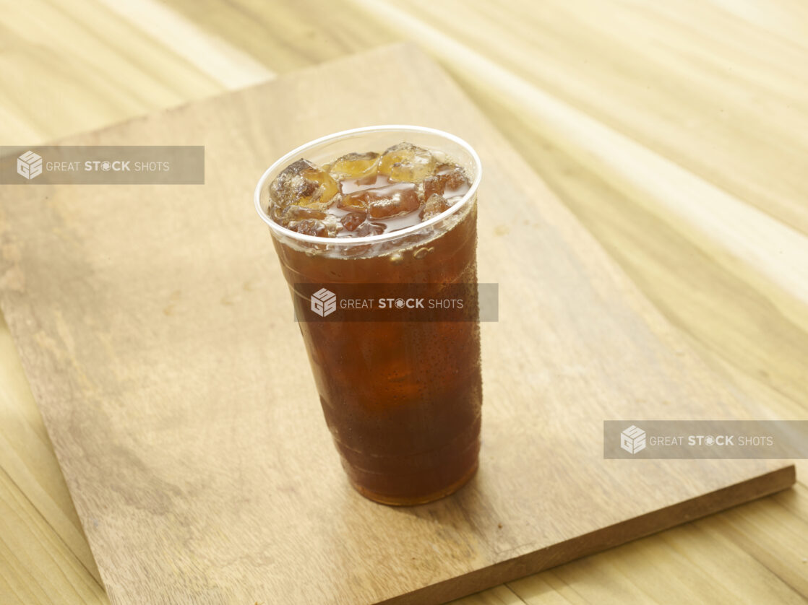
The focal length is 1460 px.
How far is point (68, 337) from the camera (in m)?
0.821
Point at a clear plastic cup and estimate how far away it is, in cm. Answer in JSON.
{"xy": [394, 361], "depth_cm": 65.1}
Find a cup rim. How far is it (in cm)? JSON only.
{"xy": [381, 235], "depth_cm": 60.3}
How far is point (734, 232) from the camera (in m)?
0.851
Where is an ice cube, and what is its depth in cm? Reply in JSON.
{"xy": [383, 201], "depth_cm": 63.0}
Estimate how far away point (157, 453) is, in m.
0.738
